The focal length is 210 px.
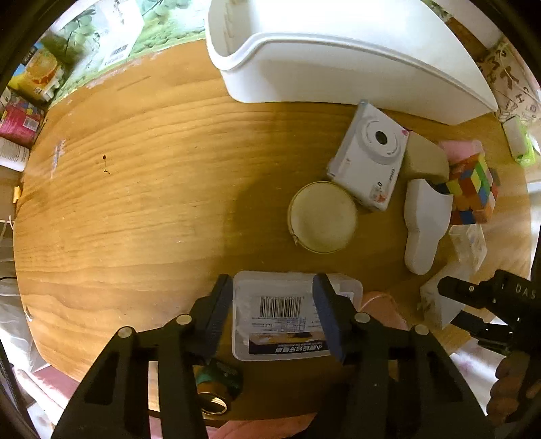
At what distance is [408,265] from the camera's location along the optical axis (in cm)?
15.4

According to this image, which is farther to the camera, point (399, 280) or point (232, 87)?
point (399, 280)

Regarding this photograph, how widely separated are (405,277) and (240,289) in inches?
5.92

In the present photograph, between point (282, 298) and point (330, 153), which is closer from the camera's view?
point (282, 298)

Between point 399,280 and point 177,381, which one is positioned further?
point 399,280

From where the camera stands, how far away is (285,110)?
0.162 metres

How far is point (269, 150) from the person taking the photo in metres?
0.159

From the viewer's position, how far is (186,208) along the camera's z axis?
15.4 cm

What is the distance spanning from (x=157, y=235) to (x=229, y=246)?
0.062 metres

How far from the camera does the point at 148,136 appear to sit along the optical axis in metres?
0.154

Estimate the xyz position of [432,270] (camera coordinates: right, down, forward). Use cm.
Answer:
(16.7, 4.7, 16.4)

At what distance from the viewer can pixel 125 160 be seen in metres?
0.152

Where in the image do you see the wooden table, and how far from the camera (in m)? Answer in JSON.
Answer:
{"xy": [135, 186], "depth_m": 0.152}

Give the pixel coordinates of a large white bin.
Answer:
[338,51]

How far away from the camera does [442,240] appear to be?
0.166 meters

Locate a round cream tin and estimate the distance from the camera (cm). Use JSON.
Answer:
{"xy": [321, 216], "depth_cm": 14.2}

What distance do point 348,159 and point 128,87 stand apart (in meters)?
0.244

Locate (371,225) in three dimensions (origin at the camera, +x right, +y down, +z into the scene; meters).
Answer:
(0.085, 0.000, 0.161)

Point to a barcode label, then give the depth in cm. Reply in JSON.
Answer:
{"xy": [281, 321], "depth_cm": 12.1}

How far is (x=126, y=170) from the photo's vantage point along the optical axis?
0.498 feet

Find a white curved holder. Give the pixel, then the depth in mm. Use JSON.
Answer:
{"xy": [423, 223], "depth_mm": 145}

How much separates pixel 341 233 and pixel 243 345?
10.3cm
